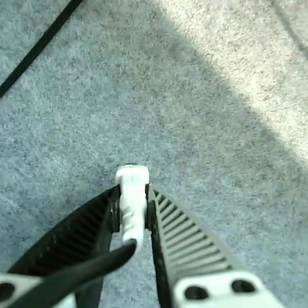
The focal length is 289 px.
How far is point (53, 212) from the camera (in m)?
0.16
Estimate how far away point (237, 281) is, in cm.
7.6
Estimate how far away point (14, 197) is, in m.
0.16
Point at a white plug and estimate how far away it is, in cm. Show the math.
Pixel: (131, 183)
Edge pixels: (119, 208), (146, 208)
Size in the image = 146 - 119 = 27 px
True size ≈ 1.1 cm
Depth = focal length * true size / size in the image = 289 * 1.1 / 27 = 11.8 cm
